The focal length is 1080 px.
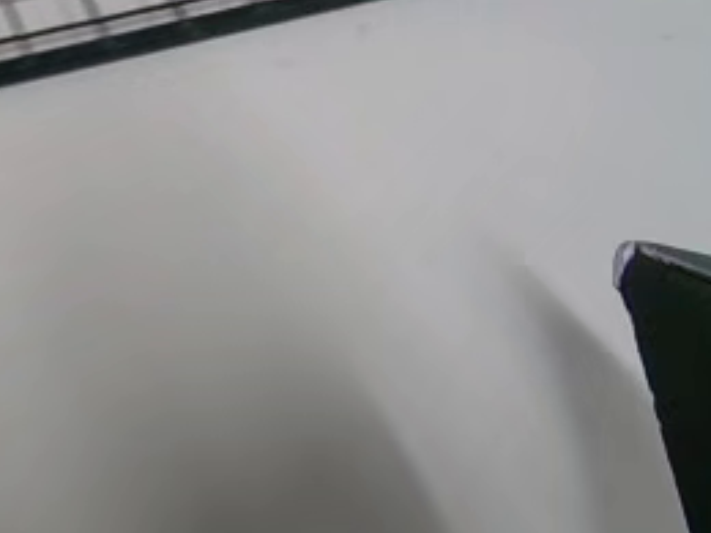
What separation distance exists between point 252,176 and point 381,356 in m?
0.036

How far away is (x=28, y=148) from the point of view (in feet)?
0.520

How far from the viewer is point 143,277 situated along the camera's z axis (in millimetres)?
144

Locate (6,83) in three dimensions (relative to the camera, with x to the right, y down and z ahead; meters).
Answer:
(-0.056, -0.030, 0.168)

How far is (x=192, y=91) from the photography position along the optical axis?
0.171 metres

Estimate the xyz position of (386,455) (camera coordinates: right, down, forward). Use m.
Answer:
(0.003, 0.022, 0.132)

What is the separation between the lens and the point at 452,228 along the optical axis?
15.7 centimetres

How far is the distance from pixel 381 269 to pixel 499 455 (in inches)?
1.21

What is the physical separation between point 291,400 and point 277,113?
0.053 metres

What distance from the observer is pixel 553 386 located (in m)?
0.141

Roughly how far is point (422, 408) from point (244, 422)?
0.87 inches

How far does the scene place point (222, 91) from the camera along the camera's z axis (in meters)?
0.172

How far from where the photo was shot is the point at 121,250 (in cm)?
14.7

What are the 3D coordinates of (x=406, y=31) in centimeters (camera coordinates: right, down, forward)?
(0.8, -4.0, 18.7)

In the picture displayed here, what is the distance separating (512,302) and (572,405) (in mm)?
17

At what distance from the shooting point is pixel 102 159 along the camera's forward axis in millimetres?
158

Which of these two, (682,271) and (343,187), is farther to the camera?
(343,187)

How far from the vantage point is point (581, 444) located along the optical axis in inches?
5.37
